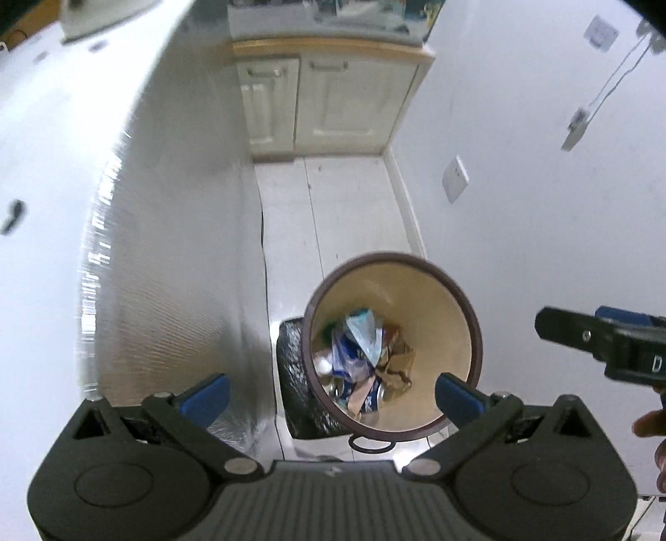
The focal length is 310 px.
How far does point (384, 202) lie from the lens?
1078 mm

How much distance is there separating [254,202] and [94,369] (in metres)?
0.79

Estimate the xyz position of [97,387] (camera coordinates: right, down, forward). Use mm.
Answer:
(-107, 38, 108)

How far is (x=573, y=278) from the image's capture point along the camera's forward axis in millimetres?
417

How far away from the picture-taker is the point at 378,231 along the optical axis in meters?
1.04

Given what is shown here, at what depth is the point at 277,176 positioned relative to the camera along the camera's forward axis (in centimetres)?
104.2

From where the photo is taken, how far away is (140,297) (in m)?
0.17

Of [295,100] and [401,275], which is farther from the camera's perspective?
[295,100]

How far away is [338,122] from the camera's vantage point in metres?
0.92

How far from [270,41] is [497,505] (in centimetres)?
89.1

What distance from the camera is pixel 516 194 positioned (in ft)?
1.72

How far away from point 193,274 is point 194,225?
0.05 metres

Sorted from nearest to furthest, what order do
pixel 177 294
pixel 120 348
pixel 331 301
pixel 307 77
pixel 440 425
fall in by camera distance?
pixel 120 348 → pixel 177 294 → pixel 440 425 → pixel 331 301 → pixel 307 77

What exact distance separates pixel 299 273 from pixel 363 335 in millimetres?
468

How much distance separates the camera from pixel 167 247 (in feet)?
0.71

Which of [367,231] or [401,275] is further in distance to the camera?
[367,231]

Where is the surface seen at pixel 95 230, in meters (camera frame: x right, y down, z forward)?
(-0.125, -0.038, 0.125)

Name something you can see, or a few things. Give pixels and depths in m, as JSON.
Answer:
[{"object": "round bin", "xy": [441, 325], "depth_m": 0.480}, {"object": "cream two-door cabinet", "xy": [329, 104], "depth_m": 0.833}, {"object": "white wall", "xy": [541, 187], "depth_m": 0.452}, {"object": "big silvery curved panel", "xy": [167, 250], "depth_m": 0.217}]
